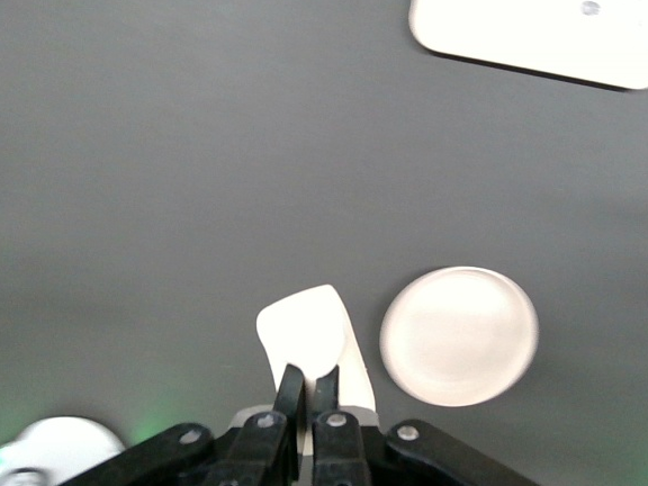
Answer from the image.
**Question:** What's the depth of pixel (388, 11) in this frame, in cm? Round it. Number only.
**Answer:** 49

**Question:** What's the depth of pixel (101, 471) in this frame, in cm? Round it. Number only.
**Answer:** 10

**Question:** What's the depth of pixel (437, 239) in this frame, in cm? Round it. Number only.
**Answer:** 55

